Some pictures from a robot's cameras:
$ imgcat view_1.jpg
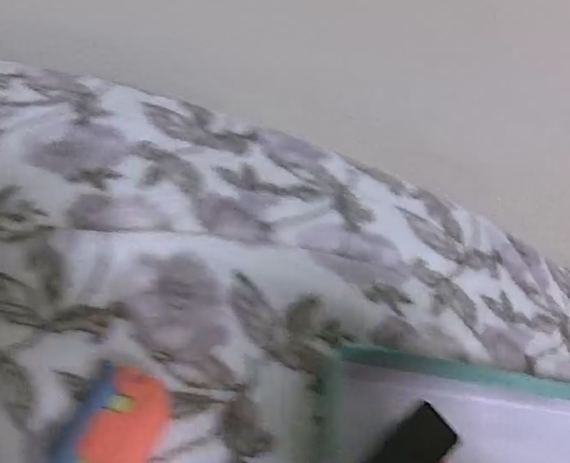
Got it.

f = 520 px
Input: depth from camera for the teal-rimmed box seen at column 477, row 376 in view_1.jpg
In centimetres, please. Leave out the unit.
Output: 29.2
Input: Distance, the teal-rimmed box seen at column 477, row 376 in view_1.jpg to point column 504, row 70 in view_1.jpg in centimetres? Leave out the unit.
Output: 22.2
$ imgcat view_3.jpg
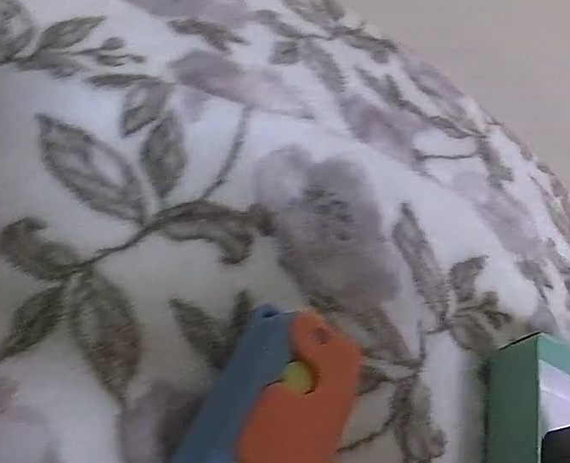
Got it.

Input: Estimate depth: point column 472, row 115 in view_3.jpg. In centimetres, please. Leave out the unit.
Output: 32.9
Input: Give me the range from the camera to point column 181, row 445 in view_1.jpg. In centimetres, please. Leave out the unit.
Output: 23.7
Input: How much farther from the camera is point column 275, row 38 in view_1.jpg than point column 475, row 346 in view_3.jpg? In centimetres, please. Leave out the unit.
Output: 16.2
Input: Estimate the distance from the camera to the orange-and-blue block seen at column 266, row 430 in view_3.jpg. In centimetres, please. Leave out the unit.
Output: 13.5
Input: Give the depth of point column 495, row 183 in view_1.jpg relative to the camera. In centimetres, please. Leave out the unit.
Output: 41.7
